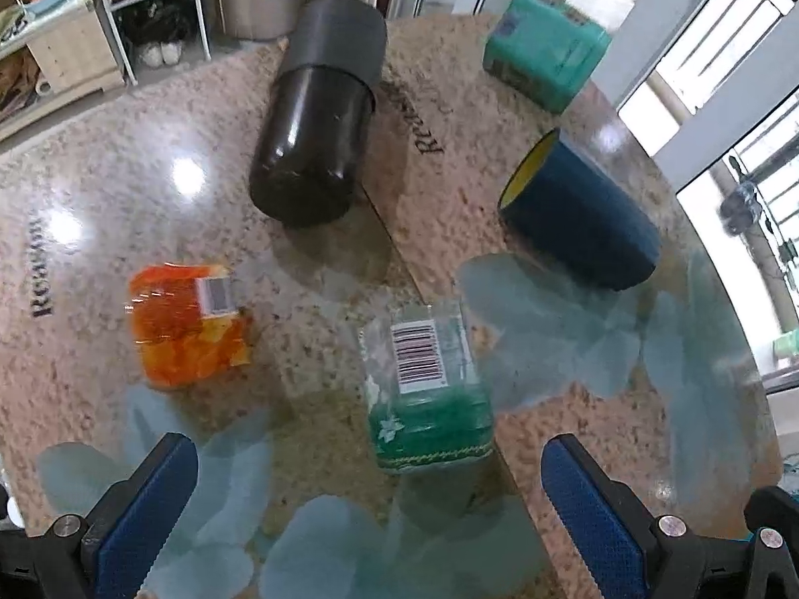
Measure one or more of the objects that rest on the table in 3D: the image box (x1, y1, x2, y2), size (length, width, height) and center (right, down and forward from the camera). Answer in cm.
- orange plastic packet: [127, 264, 250, 388], [5.7, 5.7, 6.4], [-10.6, 1.6, 20.1] cm

